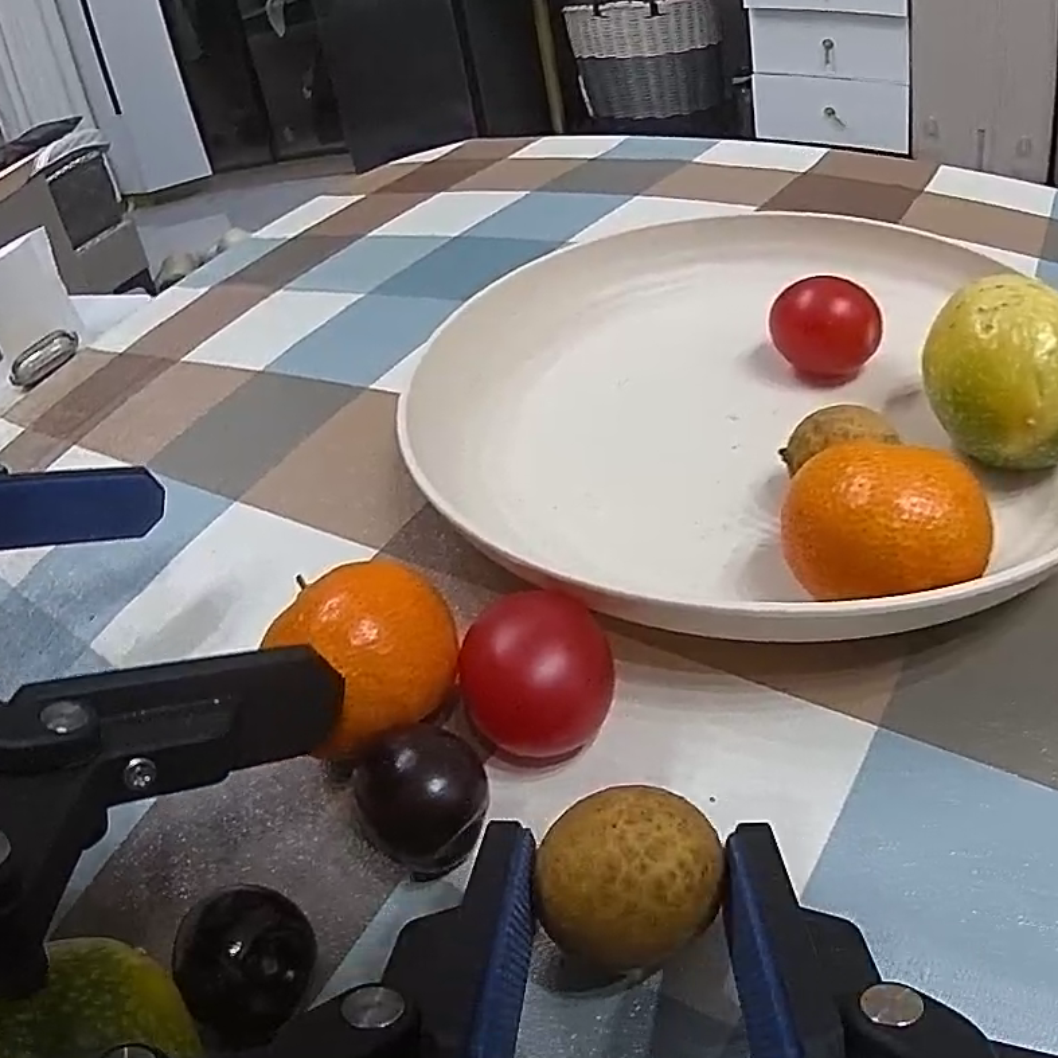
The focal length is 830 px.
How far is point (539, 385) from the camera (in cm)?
24.3
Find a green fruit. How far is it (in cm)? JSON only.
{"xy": [1008, 348], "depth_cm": 16.5}
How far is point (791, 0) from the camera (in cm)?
134.9
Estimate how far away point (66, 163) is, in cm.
126.4
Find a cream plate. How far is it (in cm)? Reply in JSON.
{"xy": [598, 414], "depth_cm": 22.8}
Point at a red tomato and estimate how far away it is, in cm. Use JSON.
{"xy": [538, 675], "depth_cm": 13.9}
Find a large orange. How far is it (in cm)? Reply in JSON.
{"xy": [874, 518], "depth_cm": 14.1}
